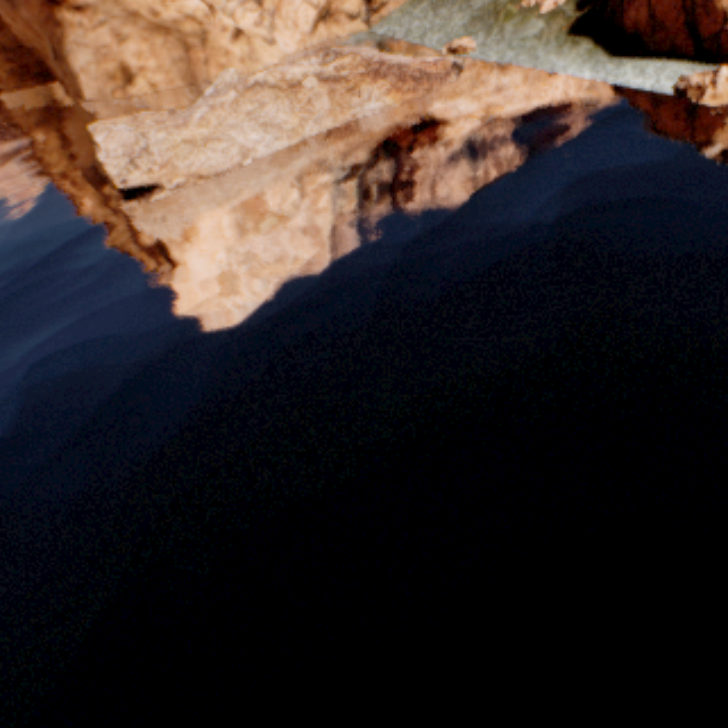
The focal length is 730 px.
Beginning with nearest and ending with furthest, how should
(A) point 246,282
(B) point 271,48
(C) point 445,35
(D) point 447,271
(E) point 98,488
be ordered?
(E) point 98,488 → (D) point 447,271 → (A) point 246,282 → (C) point 445,35 → (B) point 271,48

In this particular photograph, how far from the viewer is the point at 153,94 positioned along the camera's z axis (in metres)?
35.9

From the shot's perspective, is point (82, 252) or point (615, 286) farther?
point (82, 252)

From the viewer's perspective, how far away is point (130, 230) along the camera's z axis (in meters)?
22.8

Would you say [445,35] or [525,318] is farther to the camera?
[445,35]

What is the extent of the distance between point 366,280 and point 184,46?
23592 mm

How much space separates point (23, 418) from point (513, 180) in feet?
40.8

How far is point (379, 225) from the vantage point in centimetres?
1871

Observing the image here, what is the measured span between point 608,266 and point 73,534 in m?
10.8

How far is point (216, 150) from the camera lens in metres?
24.7

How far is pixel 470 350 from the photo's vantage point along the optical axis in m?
13.4

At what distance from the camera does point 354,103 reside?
2606 cm

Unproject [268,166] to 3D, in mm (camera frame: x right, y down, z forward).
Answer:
(-2820, -6376, 24321)

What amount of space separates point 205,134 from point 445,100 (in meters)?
8.03

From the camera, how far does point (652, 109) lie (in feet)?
66.2

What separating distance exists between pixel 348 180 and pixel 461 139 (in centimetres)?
372

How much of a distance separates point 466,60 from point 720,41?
1097 cm

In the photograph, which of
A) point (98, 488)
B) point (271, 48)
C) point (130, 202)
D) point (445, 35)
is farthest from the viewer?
point (271, 48)

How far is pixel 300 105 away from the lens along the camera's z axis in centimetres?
2571

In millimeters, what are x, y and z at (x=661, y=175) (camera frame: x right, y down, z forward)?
(7357, -4697, 16868)

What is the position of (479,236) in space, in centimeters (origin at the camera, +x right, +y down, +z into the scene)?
(280, -302, 1684)

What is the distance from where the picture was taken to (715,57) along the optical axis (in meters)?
20.6

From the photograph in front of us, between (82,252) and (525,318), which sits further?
(82,252)
